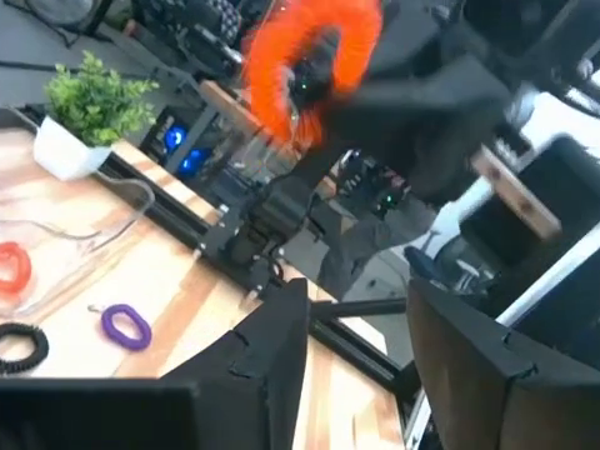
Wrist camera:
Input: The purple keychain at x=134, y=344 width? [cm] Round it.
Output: Roughly 4 centimeters.
